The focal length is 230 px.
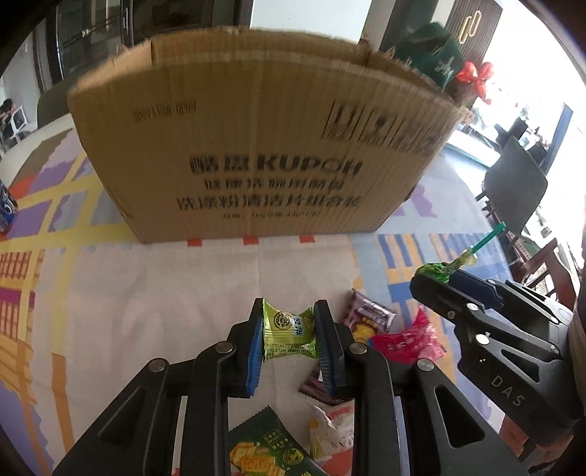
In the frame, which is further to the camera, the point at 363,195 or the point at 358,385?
the point at 363,195

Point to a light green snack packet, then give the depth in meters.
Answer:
[288, 335], 0.104 meters

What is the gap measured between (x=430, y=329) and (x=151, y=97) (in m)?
0.231

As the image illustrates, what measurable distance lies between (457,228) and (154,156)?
348mm

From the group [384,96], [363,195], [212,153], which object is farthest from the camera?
[363,195]

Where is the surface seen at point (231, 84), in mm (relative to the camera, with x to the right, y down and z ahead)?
(-25, -69, 74)

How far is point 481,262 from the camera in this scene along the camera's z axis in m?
0.232

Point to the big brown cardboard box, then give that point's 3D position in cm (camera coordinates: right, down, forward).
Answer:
(256, 147), at (-1.7, -5.3, 10.8)

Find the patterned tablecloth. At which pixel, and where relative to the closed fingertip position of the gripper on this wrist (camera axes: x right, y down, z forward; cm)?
(165, 293), offset (-9.9, 0.1, 2.7)

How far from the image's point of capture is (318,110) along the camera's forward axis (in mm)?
92

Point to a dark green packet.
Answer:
(264, 450)

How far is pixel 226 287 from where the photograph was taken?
16.9cm

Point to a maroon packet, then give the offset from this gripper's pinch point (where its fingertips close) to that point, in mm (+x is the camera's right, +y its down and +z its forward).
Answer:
(368, 319), offset (62, 20, 33)

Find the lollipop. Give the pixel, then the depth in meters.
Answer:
(436, 273), 0.132 meters

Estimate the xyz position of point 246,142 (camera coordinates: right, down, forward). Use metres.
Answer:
(-0.022, -0.054, 0.104)

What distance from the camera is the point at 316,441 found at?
0.109 m

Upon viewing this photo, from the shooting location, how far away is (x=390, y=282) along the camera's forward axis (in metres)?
0.195

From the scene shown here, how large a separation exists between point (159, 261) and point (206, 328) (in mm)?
72

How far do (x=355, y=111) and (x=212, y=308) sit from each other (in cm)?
16.0

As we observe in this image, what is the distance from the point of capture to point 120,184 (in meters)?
0.106

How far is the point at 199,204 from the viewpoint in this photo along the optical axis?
5.58 inches

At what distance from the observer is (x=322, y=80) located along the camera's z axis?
77 millimetres

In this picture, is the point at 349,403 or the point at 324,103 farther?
the point at 349,403
